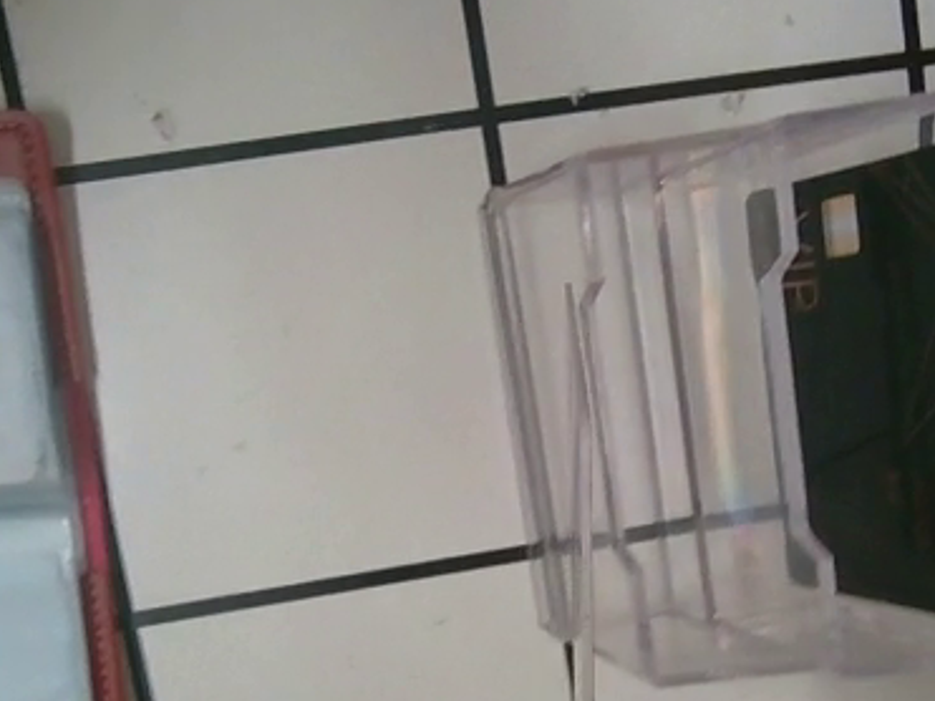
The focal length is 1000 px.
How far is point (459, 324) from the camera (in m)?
0.227
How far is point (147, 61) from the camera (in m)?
0.213
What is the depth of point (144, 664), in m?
0.229
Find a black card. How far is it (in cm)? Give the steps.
Position in the image: (883, 278)
Opposite edges: (873, 164), (912, 606)
Apparent size = √((912 − 873)² + (606 − 164)²) = 444 px
Actual size ≈ 8.4 cm
Distance = focal length × actual size ÷ apparent size = 1000 × 8.4 ÷ 444 = 18.9 cm
